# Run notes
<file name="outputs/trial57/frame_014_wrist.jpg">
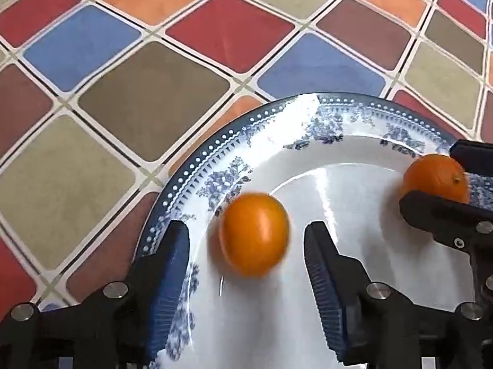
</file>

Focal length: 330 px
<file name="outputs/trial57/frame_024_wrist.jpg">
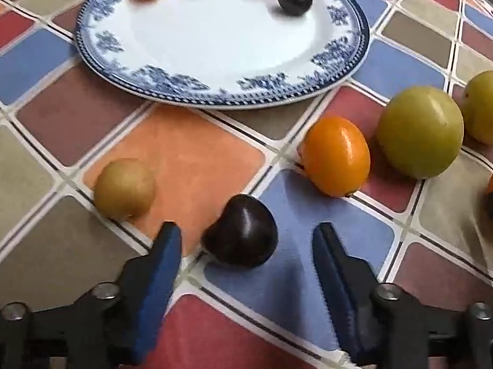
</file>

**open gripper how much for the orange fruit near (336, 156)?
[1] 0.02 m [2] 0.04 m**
2

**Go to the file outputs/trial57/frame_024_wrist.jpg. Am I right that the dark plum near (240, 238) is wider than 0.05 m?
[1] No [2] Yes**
1

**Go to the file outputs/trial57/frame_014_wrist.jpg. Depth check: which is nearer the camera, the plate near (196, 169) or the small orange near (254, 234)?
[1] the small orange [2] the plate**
1

